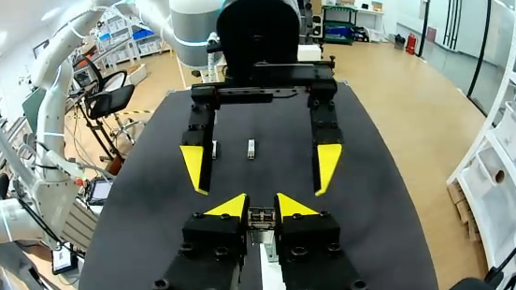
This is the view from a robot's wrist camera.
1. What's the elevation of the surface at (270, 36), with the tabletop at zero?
285mm
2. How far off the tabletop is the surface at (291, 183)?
0mm
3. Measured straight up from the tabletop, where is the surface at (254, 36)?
286mm
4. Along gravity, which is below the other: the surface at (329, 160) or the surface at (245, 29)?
the surface at (329, 160)
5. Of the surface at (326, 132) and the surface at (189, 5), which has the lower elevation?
the surface at (326, 132)
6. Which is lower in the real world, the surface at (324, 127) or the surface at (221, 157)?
the surface at (221, 157)
